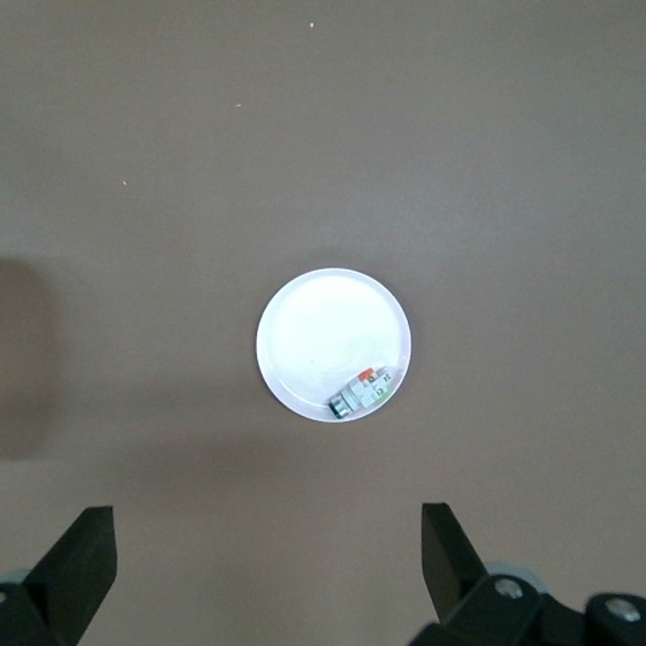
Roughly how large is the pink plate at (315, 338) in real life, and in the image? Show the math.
Real span ≈ 18.6 cm
Opposite edges: (256, 345), (411, 345)
Span in pixels = 411 − 256 = 155 px
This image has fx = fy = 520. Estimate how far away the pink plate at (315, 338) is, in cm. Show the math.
Depth = focal length × real span ÷ span in pixels = 520 × 18.6 ÷ 155 = 62.4 cm
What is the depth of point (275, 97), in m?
0.625
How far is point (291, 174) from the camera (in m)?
0.630
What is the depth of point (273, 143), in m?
0.628
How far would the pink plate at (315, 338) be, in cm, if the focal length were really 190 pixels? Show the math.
Depth = focal length × real span ÷ span in pixels = 190 × 18.6 ÷ 155 = 22.8 cm
